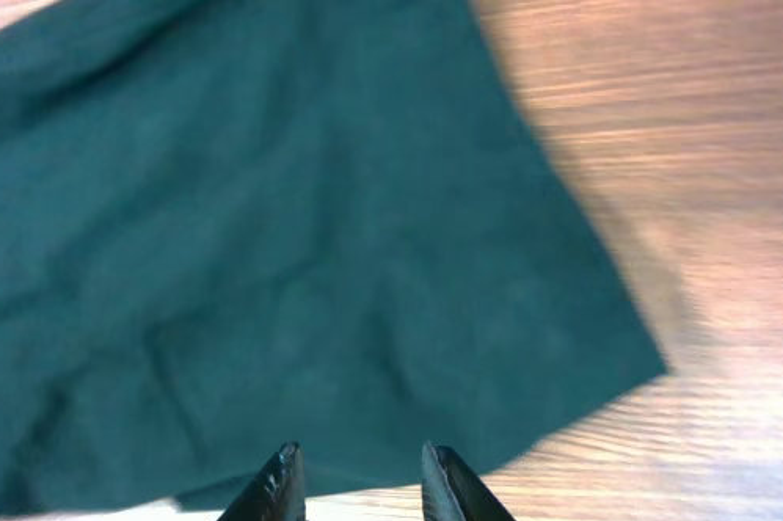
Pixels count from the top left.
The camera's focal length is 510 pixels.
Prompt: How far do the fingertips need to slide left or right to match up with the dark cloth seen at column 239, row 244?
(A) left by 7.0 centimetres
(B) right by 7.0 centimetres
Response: A

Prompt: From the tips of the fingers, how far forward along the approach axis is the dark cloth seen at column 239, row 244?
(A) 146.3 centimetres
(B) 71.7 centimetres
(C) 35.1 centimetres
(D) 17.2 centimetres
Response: D

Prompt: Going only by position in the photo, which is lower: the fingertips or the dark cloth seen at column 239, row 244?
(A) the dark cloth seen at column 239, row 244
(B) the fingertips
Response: B

